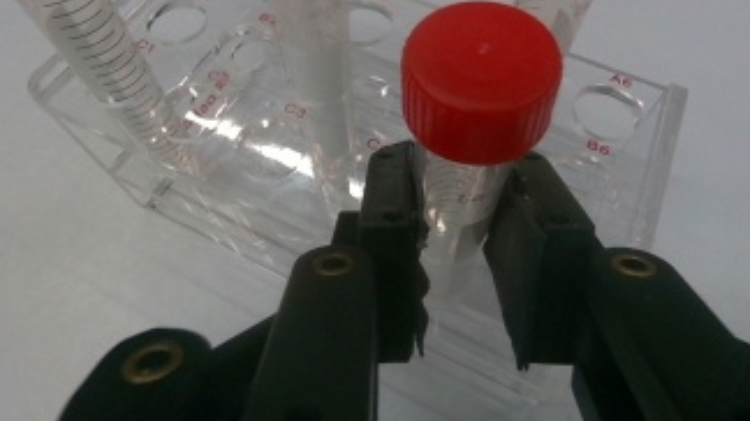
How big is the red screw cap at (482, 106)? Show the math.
True size ≈ 1.8 cm
Opposite edges: (482, 3), (482, 163)
Apparent size = 163 - 3 = 160 px
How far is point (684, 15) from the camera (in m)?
0.25
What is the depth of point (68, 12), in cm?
10.6
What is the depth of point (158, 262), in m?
0.18
